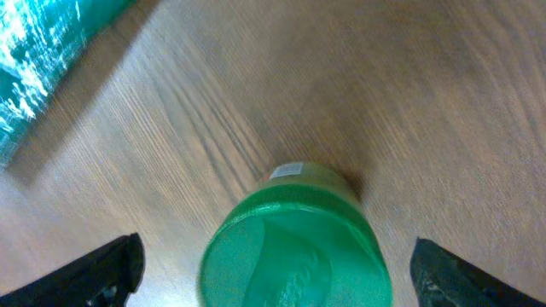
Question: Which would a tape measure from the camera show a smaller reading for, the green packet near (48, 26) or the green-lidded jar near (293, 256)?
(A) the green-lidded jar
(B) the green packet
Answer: A

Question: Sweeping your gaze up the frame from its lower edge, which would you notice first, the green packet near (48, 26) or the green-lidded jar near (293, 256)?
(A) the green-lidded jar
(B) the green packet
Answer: A

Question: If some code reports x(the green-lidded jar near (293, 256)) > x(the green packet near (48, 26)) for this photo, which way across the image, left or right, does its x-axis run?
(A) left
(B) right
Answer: B

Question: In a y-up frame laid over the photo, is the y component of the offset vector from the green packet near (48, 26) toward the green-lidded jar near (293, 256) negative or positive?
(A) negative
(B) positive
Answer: A

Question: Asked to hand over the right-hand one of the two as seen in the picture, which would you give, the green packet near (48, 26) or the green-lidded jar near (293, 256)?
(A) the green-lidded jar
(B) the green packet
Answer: A

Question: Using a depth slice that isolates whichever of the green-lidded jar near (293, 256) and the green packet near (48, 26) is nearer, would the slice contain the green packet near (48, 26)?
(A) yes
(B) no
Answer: B

